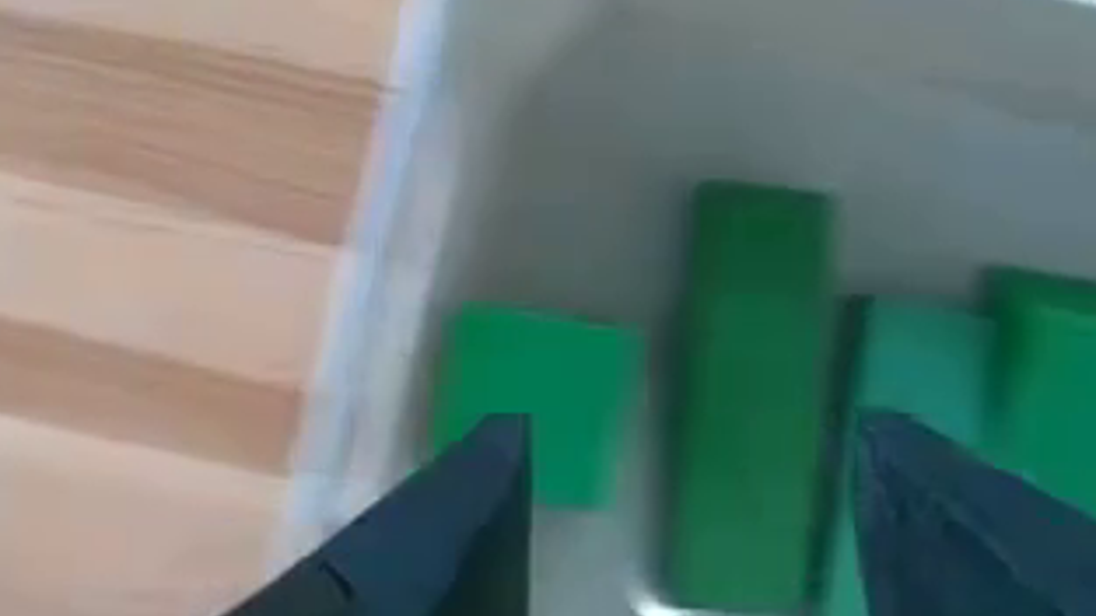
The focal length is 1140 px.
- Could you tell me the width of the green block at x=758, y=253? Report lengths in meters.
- Somewhere near 0.027 m.
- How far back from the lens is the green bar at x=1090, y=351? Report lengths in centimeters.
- Its depth is about 20.5 cm.
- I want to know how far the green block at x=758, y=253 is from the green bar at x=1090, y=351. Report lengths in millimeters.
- 62 mm or so.
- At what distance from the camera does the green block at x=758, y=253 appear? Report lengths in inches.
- Maybe 8.2 in.
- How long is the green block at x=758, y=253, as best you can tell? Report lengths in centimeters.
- close to 7.8 cm
